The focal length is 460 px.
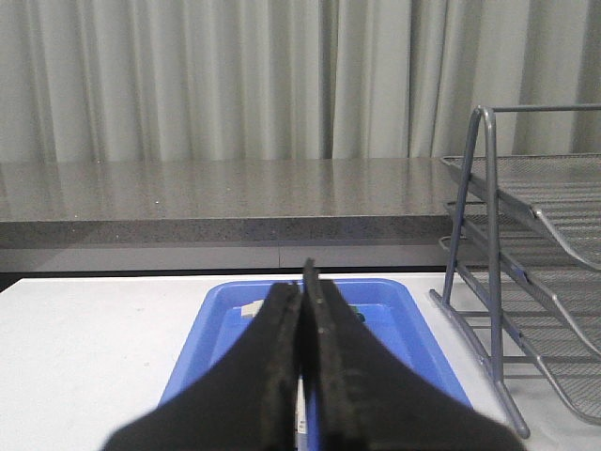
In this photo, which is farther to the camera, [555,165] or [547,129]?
[547,129]

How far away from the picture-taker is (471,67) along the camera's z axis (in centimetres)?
131.4

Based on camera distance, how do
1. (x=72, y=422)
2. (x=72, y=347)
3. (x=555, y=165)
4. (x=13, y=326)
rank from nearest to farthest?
(x=72, y=422)
(x=72, y=347)
(x=13, y=326)
(x=555, y=165)

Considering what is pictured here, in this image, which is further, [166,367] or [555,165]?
[555,165]

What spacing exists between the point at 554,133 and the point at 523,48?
10.54 inches

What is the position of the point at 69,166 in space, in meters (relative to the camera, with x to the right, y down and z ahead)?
(-0.641, -0.105, 1.284)

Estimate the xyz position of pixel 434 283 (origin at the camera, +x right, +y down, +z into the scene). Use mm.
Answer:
(202, 119, 702)

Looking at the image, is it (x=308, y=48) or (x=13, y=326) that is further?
(x=308, y=48)

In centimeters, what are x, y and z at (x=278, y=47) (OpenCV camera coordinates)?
(-6.4, -43.8, 128.8)

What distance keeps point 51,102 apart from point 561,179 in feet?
4.137

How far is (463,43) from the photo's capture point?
128.5 centimetres

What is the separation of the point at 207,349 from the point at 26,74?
1160 mm

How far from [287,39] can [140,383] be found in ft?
3.477

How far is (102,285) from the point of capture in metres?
0.728

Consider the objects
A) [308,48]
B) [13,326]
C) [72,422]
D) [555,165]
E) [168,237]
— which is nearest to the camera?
[72,422]

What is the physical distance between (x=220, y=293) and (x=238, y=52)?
0.897m

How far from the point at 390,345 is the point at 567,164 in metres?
0.371

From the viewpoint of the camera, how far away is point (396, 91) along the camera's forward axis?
1295 mm

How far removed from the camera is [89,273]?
2.525 ft

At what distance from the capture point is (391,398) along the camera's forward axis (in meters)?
0.066

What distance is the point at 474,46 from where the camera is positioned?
1303 mm

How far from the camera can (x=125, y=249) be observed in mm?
752

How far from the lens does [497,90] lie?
1310 millimetres
